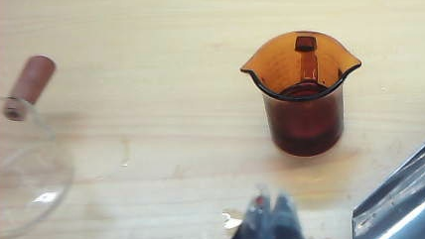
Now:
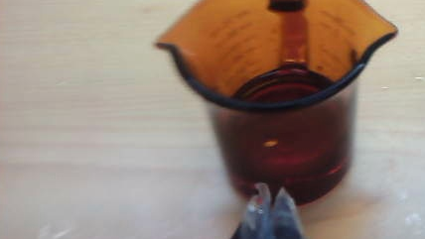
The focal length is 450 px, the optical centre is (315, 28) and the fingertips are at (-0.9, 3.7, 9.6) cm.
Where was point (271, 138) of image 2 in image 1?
[297, 116]
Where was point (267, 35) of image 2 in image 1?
[294, 64]
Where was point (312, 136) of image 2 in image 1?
[318, 116]
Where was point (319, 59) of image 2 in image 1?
[322, 77]
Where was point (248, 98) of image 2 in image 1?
[286, 96]
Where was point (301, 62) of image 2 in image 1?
[313, 78]
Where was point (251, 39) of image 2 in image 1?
[286, 66]
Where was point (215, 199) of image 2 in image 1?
[269, 152]
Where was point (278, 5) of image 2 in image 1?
[300, 48]
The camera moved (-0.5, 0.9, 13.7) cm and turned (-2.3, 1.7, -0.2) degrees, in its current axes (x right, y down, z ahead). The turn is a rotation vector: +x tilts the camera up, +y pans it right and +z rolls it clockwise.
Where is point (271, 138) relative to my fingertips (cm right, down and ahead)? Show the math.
Same point in image 1: (297, 116)
Lens distortion: small
With the camera's turn undone = (297, 116) rotated by (2.3, -1.7, 0.2) degrees = (284, 97)
Disparity in y = 97 − 138 = -41 px
Pixels from centre = 97 − 28 = 69 px
Depth = (focal length × move down − pixels from centre × move ahead) ÷ disparity = (450 × 0.9 − 69 × 13.7) ÷ (-41) = (405 − 945.3) ÷ (-41) = -540.3 ÷ (-41) = 13.2 cm
Right of the camera = (x − centre x) × depth ÷ focal length = (271 − 315) × 13.2 ÷ 450 = -1.3 cm
Down from the camera = (y − centre y) × depth ÷ focal length = (138 − 28) × 13.2 ÷ 450 = 3.2 cm
From the fingertips = (right, down, depth) − fingertips = (-1.3, 3.2, 13.2) − (-0.9, 3.7, 9.6) = (-0.4, -0.5, 3.6) cm
Would closing now pinch that exact spot? no
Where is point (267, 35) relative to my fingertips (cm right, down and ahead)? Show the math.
Same point in image 1: (294, 64)
Lens distortion: small
With the camera's turn undone = (294, 64) rotated by (2.3, -1.7, 0.2) degrees = (281, 46)
Disparity in x = 281 − 267 = 14 px
Pixels from centre = 281 − 315 = -34 px
Depth = (focal length × move right − pixels from centre × move ahead) ÷ disparity = (450 × (-0.5) − (-34) × 13.7) ÷ 14 = (-225 − (-465.8)) ÷ 14 = 240.8 ÷ 14 = 17.2 cm
Right of the camera = (x − centre x) × depth ÷ focal length = (267 − 315) × 17.2 ÷ 450 = -1.8 cm
Down from the camera = (y − centre y) × depth ÷ focal length = (35 − 28) × 17.2 ÷ 450 = 0.3 cm
From the fingertips = (right, down, depth) − fingertips = (-1.8, 0.3, 17.2) − (-0.9, 3.7, 9.6) = (-0.9, -3.4, 7.6) cm
Would closing now pinch that exact spot? no
